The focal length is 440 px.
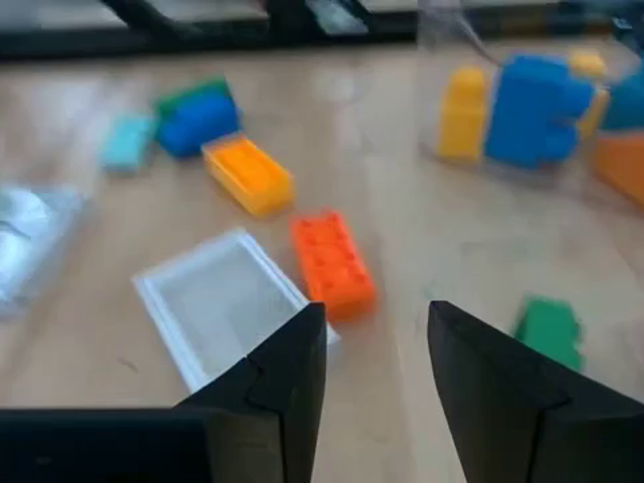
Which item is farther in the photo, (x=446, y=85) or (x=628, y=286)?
(x=446, y=85)

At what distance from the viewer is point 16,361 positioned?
8.64 inches

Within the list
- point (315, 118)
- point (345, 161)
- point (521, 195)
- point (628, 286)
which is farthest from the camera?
point (315, 118)

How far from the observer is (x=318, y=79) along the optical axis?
0.430 meters

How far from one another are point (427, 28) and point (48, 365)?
0.965ft

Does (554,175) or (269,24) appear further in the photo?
(269,24)

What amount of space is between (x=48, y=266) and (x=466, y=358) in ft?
0.845

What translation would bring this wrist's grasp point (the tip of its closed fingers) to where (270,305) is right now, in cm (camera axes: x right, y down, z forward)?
(-3.9, 1.3, 10.6)

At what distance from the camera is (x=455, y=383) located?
0.276 ft

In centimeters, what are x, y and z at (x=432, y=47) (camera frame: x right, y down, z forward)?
(7.4, -13.0, 28.7)

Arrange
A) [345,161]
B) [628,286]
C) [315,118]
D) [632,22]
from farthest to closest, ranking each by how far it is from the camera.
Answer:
[632,22] → [315,118] → [345,161] → [628,286]

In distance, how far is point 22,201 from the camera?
280mm

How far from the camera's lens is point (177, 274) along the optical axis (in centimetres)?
23.1

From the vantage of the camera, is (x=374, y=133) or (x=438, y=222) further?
(x=374, y=133)

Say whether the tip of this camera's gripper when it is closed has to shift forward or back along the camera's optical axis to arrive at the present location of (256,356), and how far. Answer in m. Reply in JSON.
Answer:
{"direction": "back", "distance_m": 0.035}

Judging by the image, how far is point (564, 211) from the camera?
0.909 feet

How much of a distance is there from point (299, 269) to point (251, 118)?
7.30 inches

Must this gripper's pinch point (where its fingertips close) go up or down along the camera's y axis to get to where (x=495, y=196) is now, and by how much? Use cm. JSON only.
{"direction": "up", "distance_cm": 5.0}

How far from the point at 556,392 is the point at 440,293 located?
0.180 meters

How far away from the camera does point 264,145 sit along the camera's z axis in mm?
350

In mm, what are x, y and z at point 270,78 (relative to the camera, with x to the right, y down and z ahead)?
(-52, -165, 437)

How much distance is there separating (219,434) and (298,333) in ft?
0.154

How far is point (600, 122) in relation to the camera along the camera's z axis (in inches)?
12.72

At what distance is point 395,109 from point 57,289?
293 millimetres

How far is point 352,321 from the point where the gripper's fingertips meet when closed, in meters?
0.120

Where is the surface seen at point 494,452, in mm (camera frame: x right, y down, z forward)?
(28, 34, 69)

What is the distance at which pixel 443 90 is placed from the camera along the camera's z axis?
0.306 meters
